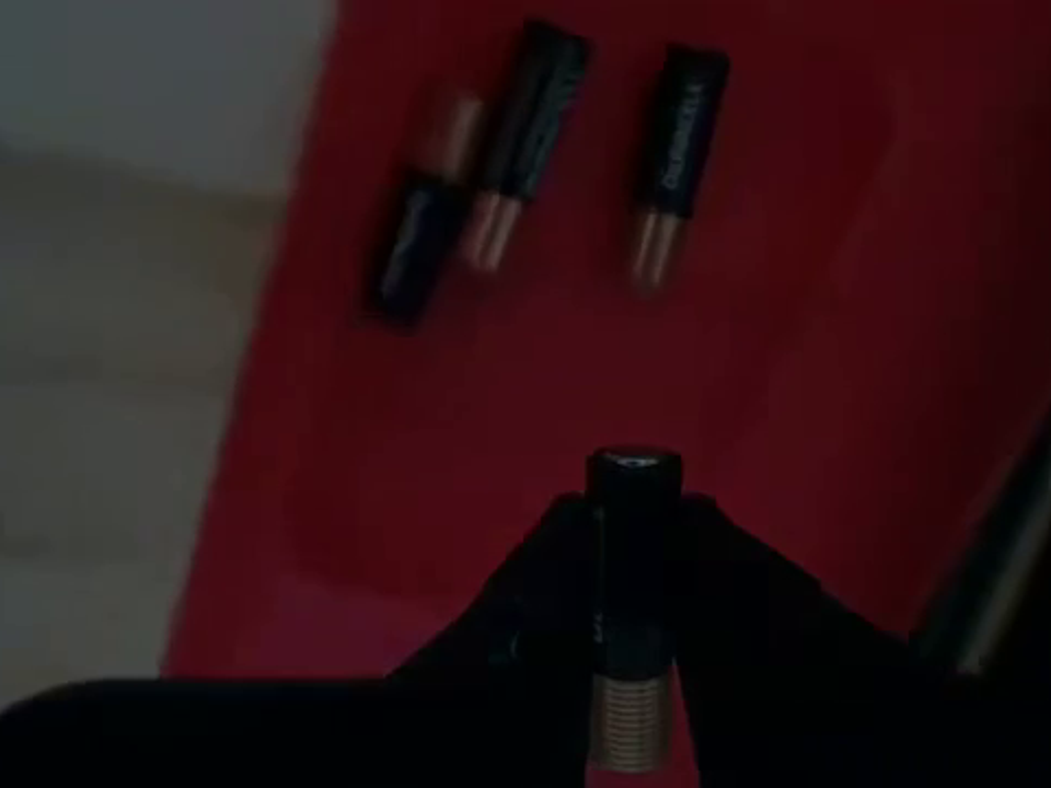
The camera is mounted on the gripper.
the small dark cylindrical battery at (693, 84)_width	1.3 cm
